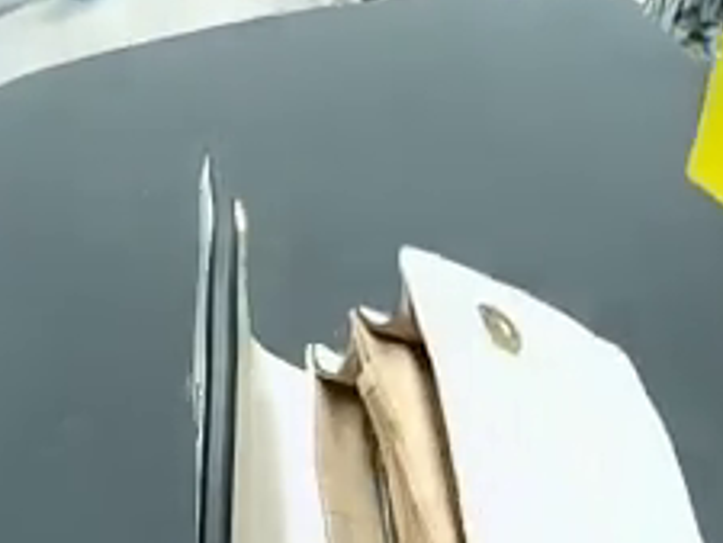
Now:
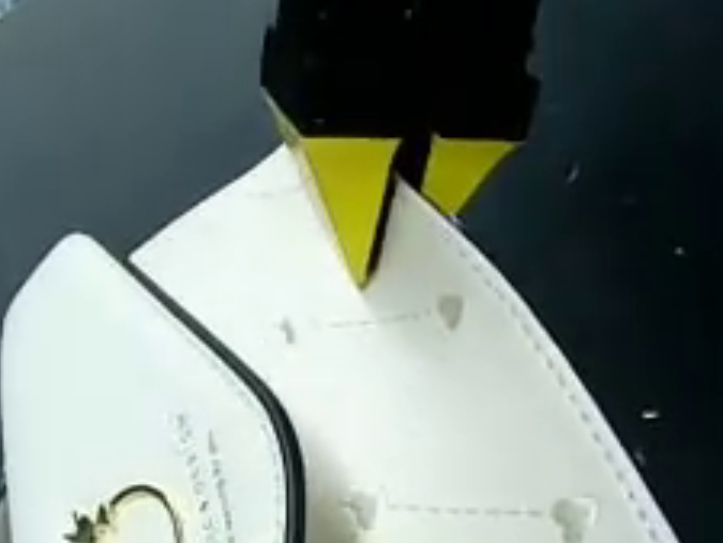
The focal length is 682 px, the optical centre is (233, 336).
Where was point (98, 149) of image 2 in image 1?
[357, 225]
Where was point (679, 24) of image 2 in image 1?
out of view
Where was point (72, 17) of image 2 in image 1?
[306, 70]
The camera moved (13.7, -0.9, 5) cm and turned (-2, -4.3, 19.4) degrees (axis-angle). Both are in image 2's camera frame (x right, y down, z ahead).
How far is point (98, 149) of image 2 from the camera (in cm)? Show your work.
Same point in image 1: (357, 225)
Lens distortion: too large to triangulate
Depth ≈ 32.0 cm
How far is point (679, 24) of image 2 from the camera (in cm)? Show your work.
Same point in image 1: out of view, so can't triangulate
Depth ≈ 18.2 cm
